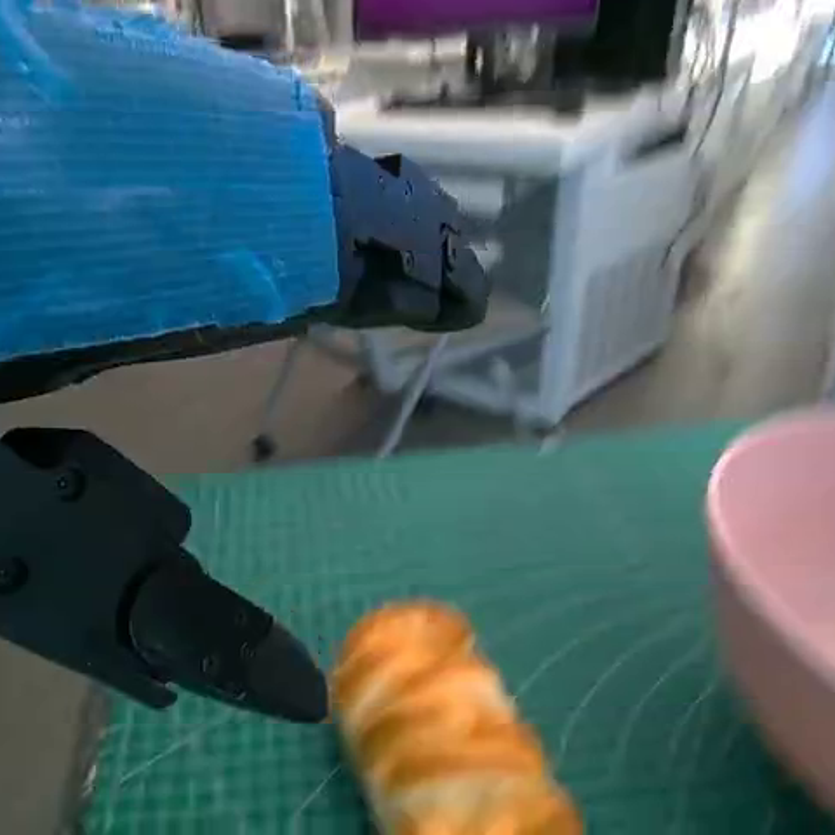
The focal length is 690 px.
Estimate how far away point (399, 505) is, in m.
0.403
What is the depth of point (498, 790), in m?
0.206
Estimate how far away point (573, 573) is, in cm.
34.7
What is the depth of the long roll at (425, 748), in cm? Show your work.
Physical size ≈ 6.1 cm
Opposite edges: (361, 783), (513, 703)
Size in the image = sqrt((513 - 361)^2 + (783 - 703)^2) = 172 px
Distance = focal length * physical size / size in the image = 690 * 6.1 / 172 = 24.5 cm
